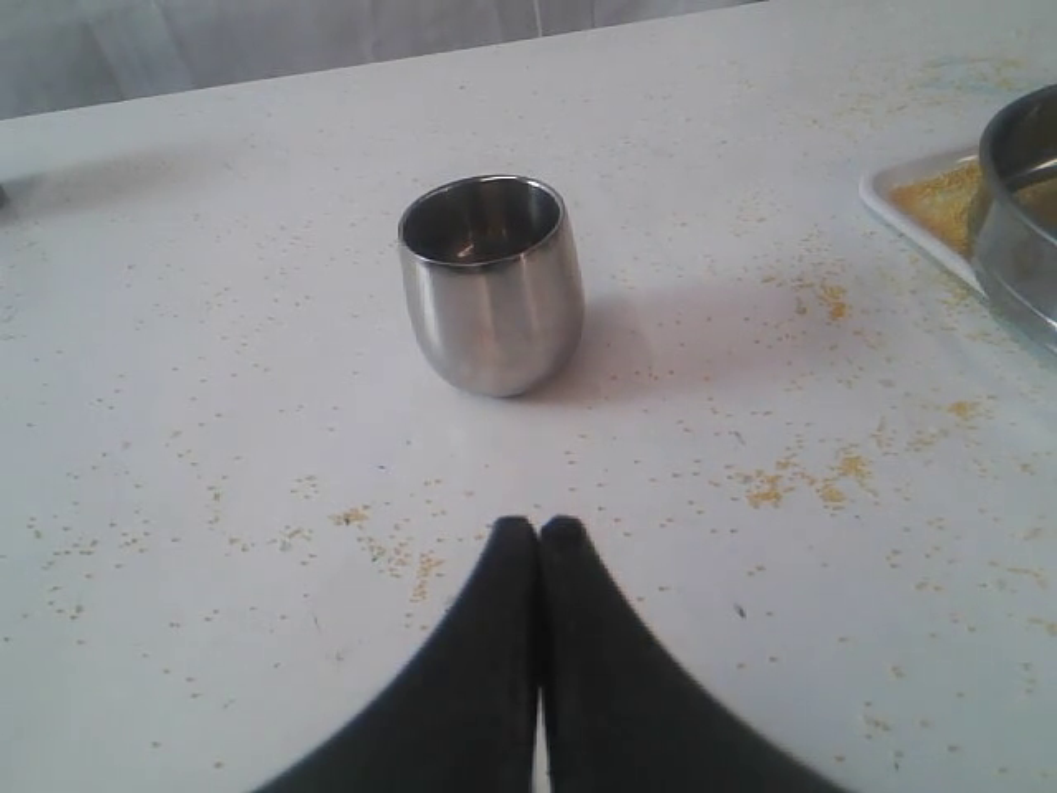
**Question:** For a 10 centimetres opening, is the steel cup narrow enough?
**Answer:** yes

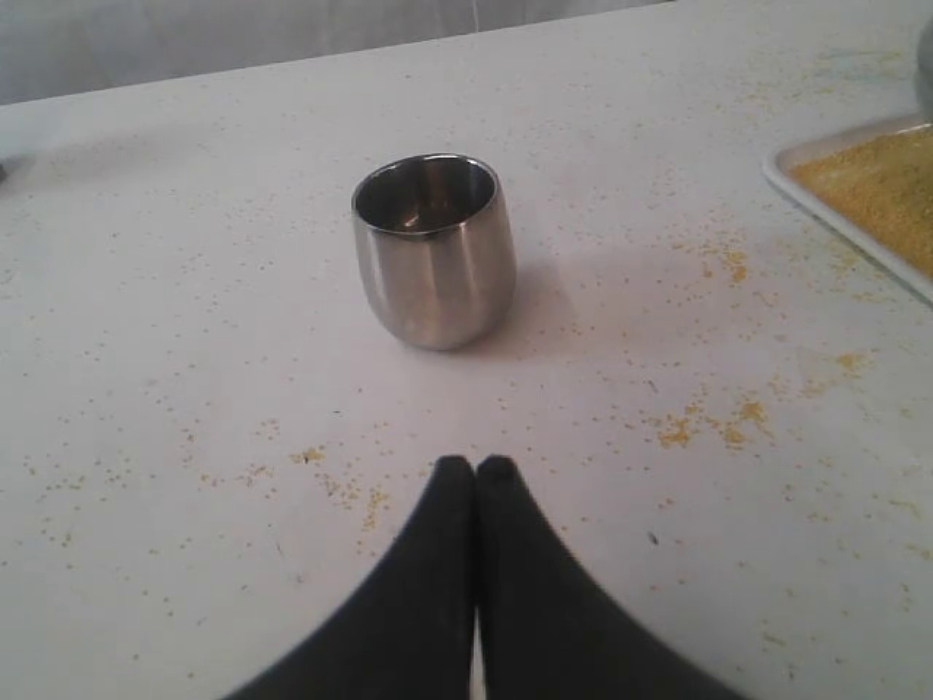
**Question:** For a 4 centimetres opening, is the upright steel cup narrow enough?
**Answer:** no

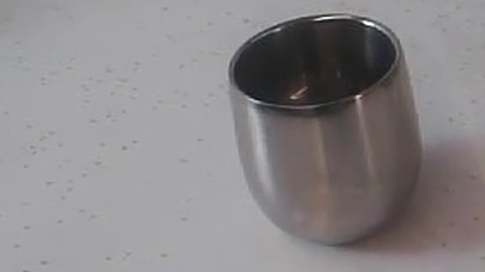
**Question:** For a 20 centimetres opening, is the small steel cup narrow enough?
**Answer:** yes

